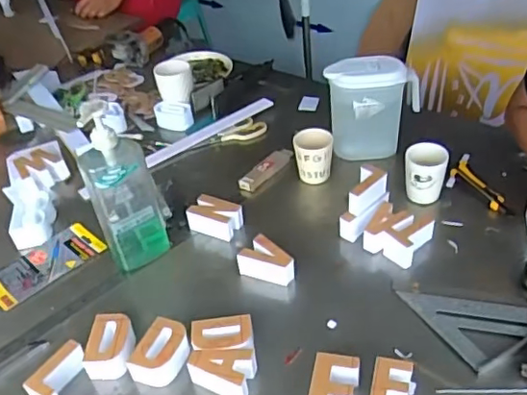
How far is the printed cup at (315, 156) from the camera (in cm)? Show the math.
Edges: (312, 127), (312, 185)
Actual size ~ 11.1 cm
Apparent size = 185 - 127 = 58 px
Focal length ~ 560 px
Depth = focal length * actual size / apparent size = 560 * 11.1 / 58 = 107.2 cm
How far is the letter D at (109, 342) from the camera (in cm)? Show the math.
Edges: (120, 313), (100, 380)
Actual size ~ 9.9 cm
Apparent size = sqrt((120 - 100)**2 + (380 - 313)**2) = 70 px
Depth = focal length * actual size / apparent size = 560 * 9.9 / 70 = 79.2 cm
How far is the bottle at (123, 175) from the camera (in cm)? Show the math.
Edges: (85, 101), (150, 262)
Actual size ~ 27.2 cm
Apparent size = sqrt((150 - 85)**2 + (262 - 101)**2) = 174 px
Depth = focal length * actual size / apparent size = 560 * 27.2 / 174 = 87.5 cm
